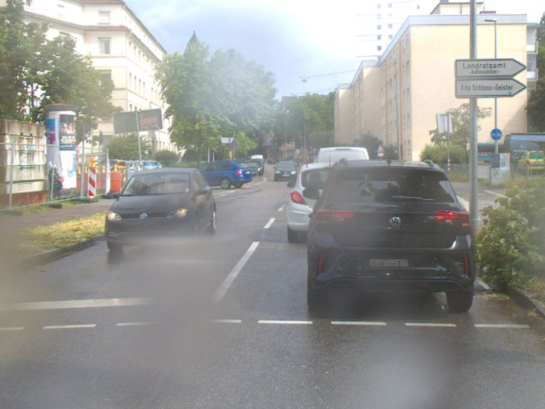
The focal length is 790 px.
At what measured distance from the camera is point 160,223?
1489 cm

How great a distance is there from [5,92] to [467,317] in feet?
115

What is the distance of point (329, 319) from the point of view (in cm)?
792

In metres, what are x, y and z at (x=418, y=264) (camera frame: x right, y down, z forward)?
(1.44, 0.57, 7.76)

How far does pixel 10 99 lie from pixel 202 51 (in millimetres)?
27563

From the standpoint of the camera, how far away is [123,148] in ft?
208

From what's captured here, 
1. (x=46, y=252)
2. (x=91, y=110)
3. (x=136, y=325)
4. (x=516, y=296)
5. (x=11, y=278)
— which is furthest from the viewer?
(x=91, y=110)

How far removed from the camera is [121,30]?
76.7 metres

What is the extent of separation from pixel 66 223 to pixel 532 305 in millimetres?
13927

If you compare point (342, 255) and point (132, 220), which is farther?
point (132, 220)

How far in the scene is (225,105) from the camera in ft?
212

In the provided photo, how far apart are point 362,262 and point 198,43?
59.1 m

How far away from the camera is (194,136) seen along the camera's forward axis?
65.0 meters

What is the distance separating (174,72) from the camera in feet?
217

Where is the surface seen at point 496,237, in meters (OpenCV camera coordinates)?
(2.81, 0.39, 9.80)

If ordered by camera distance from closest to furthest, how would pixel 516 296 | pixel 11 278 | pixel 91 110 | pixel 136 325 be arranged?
pixel 136 325
pixel 516 296
pixel 11 278
pixel 91 110

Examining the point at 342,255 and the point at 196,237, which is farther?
the point at 196,237

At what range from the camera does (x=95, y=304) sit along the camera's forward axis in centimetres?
924

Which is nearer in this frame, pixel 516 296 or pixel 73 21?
pixel 516 296

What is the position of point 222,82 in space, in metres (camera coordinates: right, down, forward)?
(-3.99, -9.28, 63.28)

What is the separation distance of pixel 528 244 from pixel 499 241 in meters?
0.35

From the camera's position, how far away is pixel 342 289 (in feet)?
25.9

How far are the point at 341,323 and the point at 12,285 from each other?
5445mm
